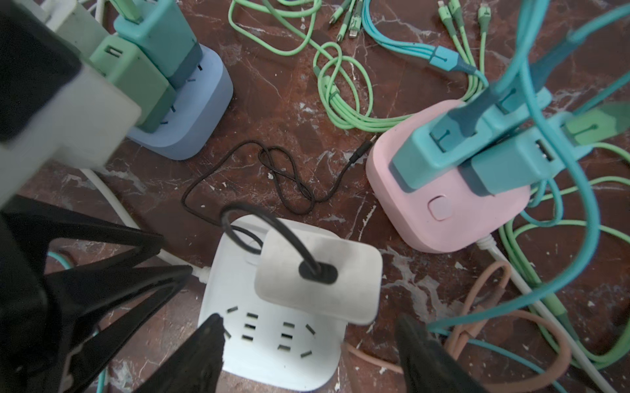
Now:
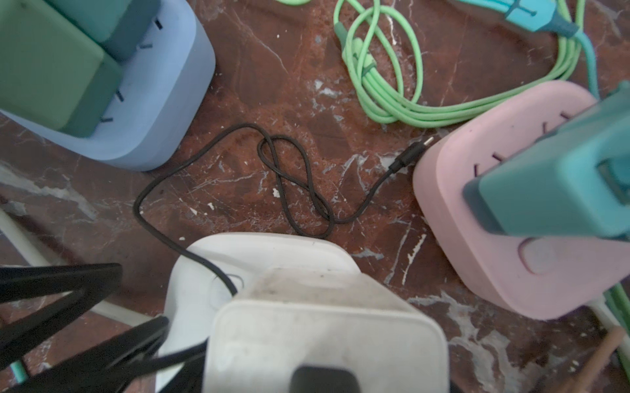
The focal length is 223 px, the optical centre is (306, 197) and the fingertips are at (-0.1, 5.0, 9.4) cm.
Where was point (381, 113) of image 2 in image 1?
[343, 123]
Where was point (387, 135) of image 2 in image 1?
[349, 138]
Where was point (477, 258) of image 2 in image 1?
[400, 210]
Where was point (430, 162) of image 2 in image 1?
[371, 151]
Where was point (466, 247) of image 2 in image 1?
[394, 204]
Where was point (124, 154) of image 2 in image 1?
[172, 144]
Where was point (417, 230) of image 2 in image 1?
[370, 202]
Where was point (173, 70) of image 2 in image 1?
[206, 95]
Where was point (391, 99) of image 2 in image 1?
[350, 114]
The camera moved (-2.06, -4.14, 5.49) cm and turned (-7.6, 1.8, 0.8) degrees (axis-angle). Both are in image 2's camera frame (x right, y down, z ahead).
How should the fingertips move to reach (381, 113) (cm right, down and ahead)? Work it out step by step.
Same point in image 1: (343, 123)
Lens distortion: small
Without the rotation = (343, 123) rotated by (7.6, -1.8, -0.8) degrees = (336, 88)
Disparity in x = 336 - 381 = -45 px
Pixels from centre = 336 - 306 = 30 px
Depth = (focal length * move right - pixels from centre * move ahead) / disparity = (223 * (-2.06) - 30 * 5.49) / (-45) = (-459.38 - 164.7) / (-45) = -624.08 / (-45) = 13.9 cm
Right of the camera ≈ 4.7 cm
Down from the camera ≈ -4.9 cm
From the fingertips = (right, down, depth) - fingertips = (4.7, -4.9, 13.9) - (-0.1, 5.0, 9.4) = (4.8, -9.9, 4.5) cm
Between the fingers? no
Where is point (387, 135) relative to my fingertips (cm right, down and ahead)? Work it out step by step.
Same point in image 1: (349, 138)
Lens distortion: small
Without the rotation = (349, 138) rotated by (7.6, -1.8, -0.8) degrees = (342, 105)
Disparity in x = 342 - 387 = -45 px
Pixels from centre = 342 - 306 = 36 px
Depth = (focal length * move right - pixels from centre * move ahead) / disparity = (223 * (-2.06) - 36 * 5.49) / (-45) = (-459.38 - 197.64) / (-45) = -657.02 / (-45) = 14.6 cm
Right of the camera ≈ 5.3 cm
Down from the camera ≈ -3.8 cm
From the fingertips = (right, down, depth) - fingertips = (5.3, -3.8, 14.6) - (-0.1, 5.0, 9.4) = (5.4, -8.8, 5.2) cm
Between the fingers? no
